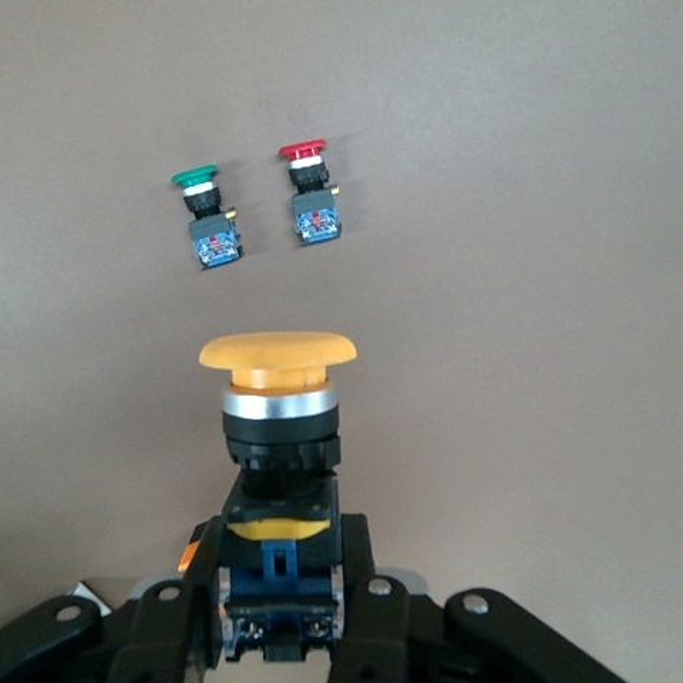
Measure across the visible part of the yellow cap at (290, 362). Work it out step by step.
Physical size ≈ 3.9 cm
Opposite edges: (199, 362), (345, 362)
Apparent size = 345 - 199 = 146 px
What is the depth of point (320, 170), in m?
0.43
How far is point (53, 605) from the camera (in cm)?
10.9
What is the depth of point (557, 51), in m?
0.42
